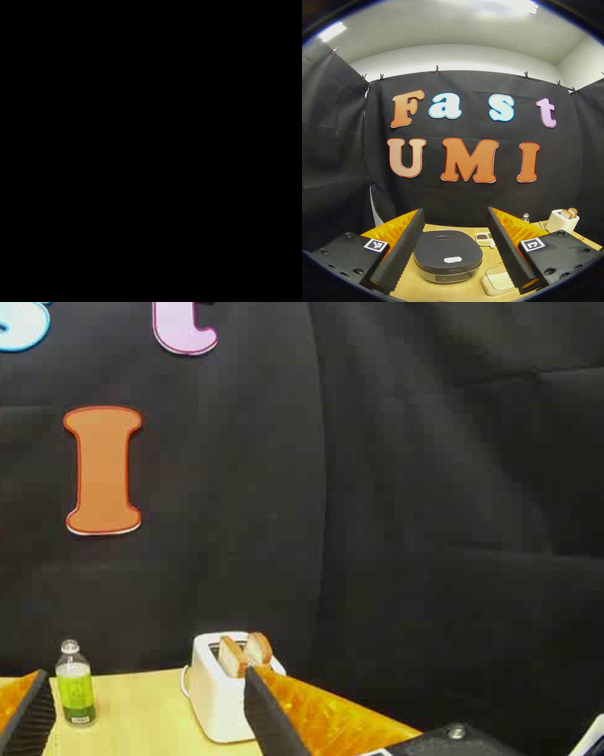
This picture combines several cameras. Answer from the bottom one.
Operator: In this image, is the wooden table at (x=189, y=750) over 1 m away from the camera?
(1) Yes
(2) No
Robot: 2
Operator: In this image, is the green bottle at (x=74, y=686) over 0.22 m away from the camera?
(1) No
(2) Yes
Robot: 2
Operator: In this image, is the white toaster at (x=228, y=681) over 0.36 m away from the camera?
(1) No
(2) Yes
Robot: 2
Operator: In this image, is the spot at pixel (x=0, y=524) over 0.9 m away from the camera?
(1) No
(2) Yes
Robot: 1
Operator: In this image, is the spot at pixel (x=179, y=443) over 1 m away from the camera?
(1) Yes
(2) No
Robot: 2
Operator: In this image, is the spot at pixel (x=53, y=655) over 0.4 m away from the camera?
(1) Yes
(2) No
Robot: 1
